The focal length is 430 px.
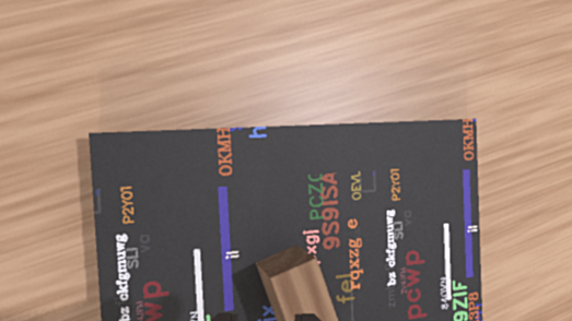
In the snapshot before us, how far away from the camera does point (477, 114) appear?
0.963 ft

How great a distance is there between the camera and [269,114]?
252 millimetres

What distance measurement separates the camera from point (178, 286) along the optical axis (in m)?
0.22

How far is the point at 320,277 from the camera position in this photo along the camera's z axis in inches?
8.25

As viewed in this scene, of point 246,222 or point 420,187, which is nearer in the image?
point 246,222

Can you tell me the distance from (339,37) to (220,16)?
7.3cm

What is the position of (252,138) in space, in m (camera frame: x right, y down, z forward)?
(-0.018, -0.012, 0.231)

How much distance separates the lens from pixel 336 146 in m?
0.24

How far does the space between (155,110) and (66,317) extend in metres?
0.12

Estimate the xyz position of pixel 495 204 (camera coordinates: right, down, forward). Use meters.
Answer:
(0.141, 0.030, 0.299)

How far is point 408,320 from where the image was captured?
260 millimetres

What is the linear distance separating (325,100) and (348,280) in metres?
0.11

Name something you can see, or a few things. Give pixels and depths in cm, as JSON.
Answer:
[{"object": "book", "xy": [272, 201], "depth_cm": 23.5}, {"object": "block", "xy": [296, 289], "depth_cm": 20.6}]

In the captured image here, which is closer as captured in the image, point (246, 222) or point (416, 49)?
point (246, 222)

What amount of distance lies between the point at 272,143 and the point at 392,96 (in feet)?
0.29

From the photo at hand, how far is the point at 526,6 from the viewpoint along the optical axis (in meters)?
0.30

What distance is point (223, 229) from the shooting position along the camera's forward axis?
0.23m
